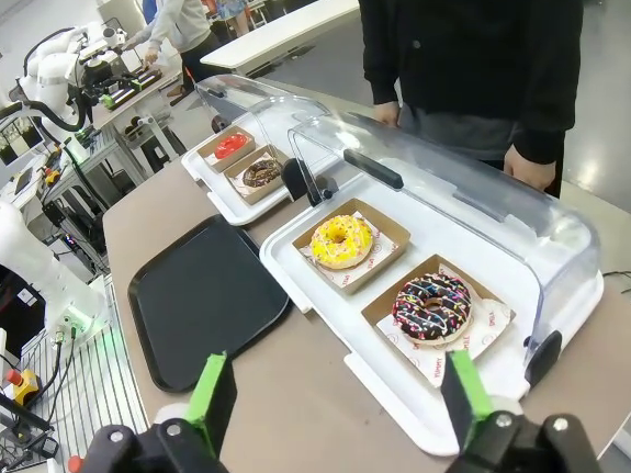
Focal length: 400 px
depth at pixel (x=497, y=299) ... 16.7 inches
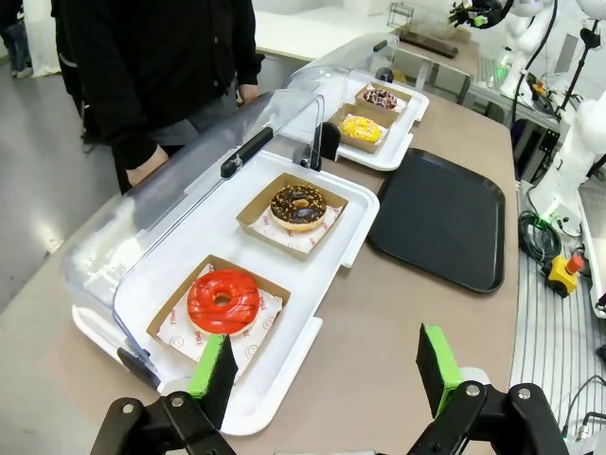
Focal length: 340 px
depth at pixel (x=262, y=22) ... 58.3 inches
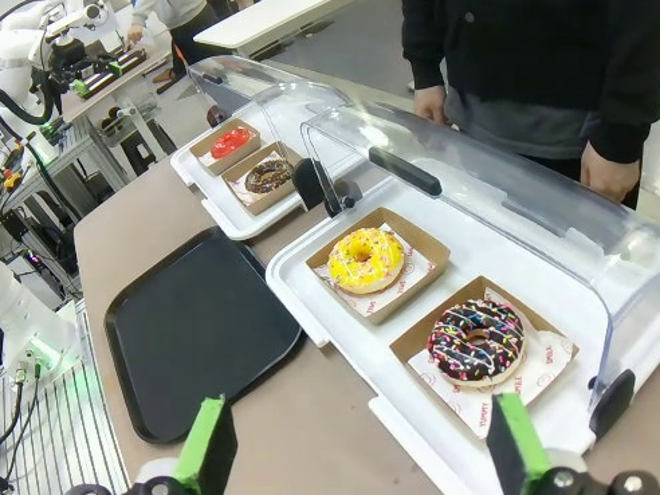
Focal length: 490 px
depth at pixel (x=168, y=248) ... 32.5 inches
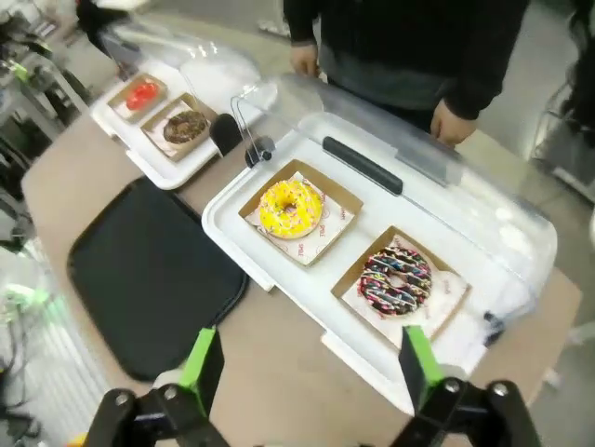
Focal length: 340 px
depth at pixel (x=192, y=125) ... 24.1 inches
